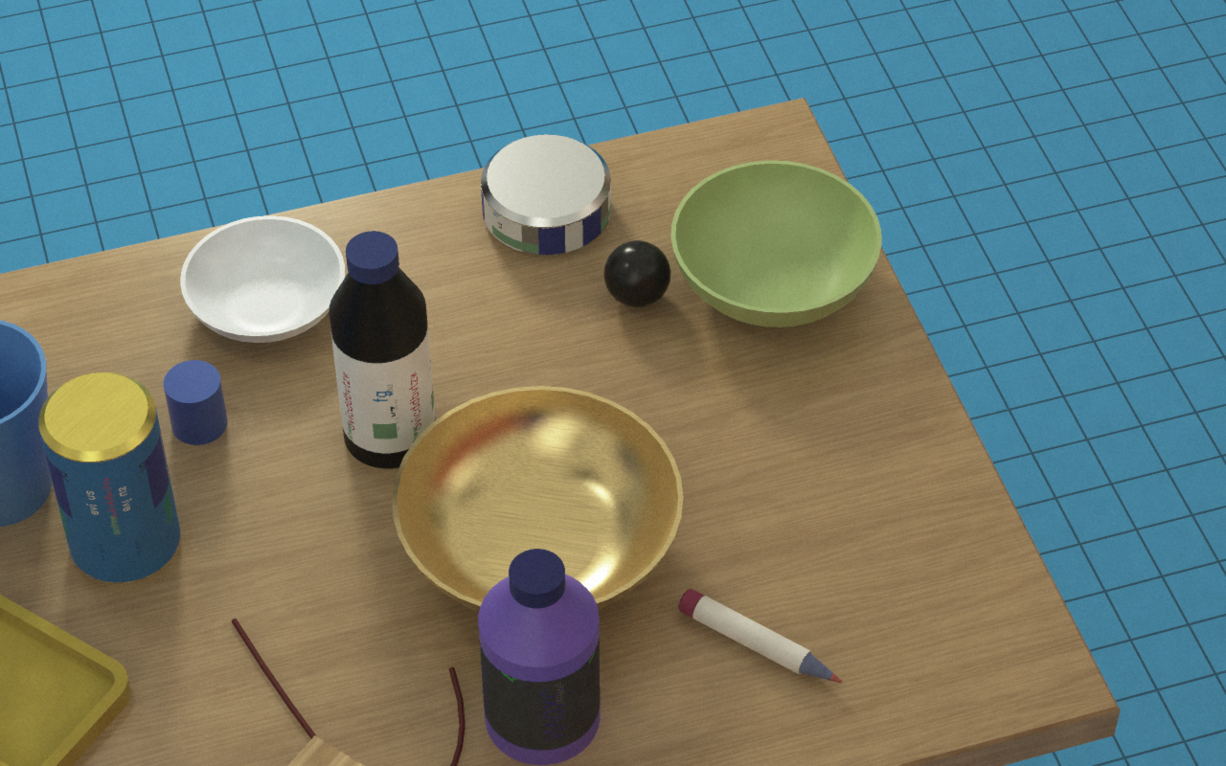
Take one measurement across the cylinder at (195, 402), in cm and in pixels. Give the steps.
Physical span ≈ 5.1 cm
Opposite edges: (187, 361), (203, 443)
Span in pixels = √((203 - 187)² + (443 - 361)²) = 84 px
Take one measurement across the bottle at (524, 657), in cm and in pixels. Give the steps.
Physical span ≈ 6.4 cm
Opposite edges: (481, 660), (599, 653)
Span in pixels = √((599 - 481)² + (660 - 653)²) = 118 px
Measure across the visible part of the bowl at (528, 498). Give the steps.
Physical span ≈ 17.0 cm
Opposite edges: (392, 500), (682, 496)
Span in pixels = √((682 - 392)² + (500 - 496)²) = 290 px
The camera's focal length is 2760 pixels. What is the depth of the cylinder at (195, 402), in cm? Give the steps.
Distance = focal length · physical span / span in pixels = 2760 · 5.1 / 84 = 167.6 cm
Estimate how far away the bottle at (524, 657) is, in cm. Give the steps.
Distance = focal length · physical span / span in pixels = 2760 · 6.4 / 118 = 149.7 cm
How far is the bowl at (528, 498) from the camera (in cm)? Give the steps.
Distance = focal length · physical span / span in pixels = 2760 · 17.0 / 290 = 161.8 cm
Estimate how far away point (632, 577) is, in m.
1.606
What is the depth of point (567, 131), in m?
2.750
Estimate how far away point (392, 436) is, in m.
1.666
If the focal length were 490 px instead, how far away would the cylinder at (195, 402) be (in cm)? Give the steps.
Distance = focal length · physical span / span in pixels = 490 · 5.1 / 84 = 29.8 cm
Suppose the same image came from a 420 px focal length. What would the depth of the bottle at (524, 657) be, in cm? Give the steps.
Distance = focal length · physical span / span in pixels = 420 · 6.4 / 118 = 22.8 cm
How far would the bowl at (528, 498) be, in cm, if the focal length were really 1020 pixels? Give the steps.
Distance = focal length · physical span / span in pixels = 1020 · 17.0 / 290 = 59.8 cm
